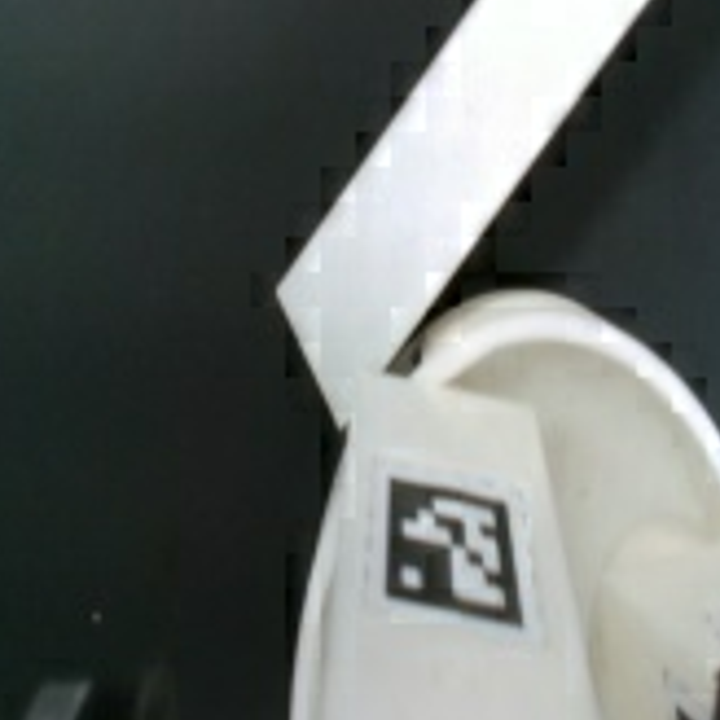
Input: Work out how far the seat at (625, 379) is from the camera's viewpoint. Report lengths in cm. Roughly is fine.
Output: The distance from the camera to the seat at (625, 379) is 13 centimetres.
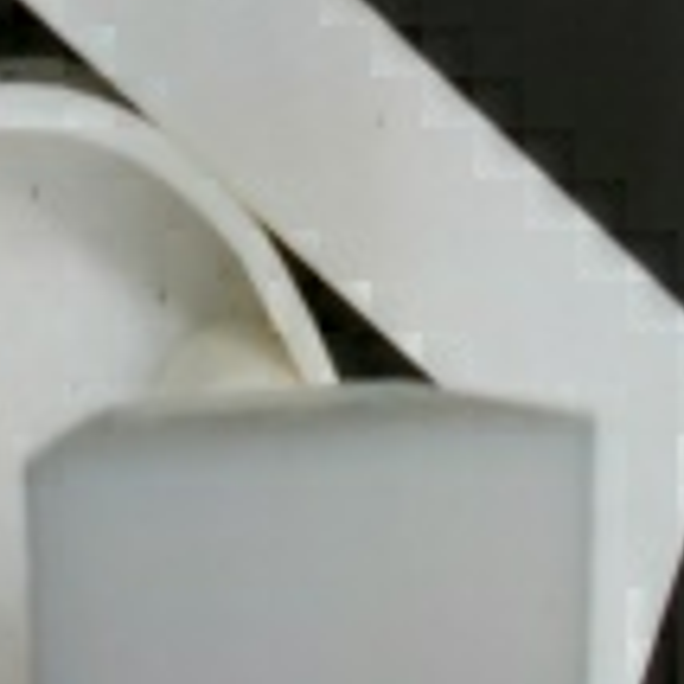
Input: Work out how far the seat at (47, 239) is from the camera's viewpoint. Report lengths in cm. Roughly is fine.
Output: The distance from the camera to the seat at (47, 239) is 15 centimetres.
